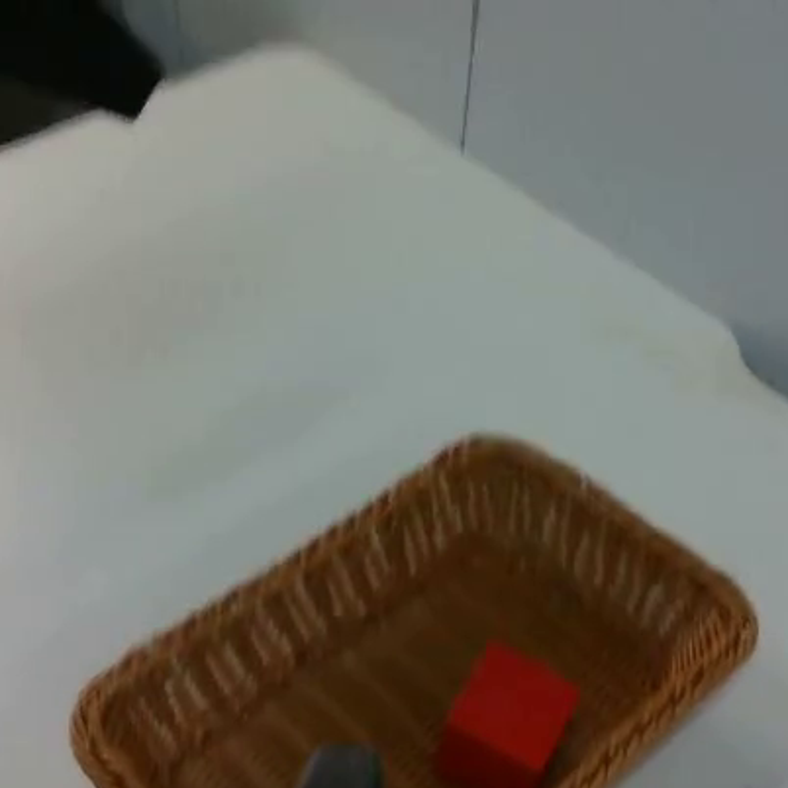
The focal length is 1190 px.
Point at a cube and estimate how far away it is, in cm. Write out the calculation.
Pixel: (508, 724)
Edges: (453, 700), (555, 751)
Apparent size = √((555 − 453)² + (751 − 700)²) = 114 px
Physical size ≈ 5.0 cm
Distance from the camera = focal length × physical size ÷ apparent size = 1190 × 5.0 ÷ 114 = 52.2 cm
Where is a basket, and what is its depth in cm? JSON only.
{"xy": [159, 716], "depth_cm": 56.8}
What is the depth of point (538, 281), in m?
0.886
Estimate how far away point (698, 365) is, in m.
0.830
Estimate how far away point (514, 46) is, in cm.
88.8
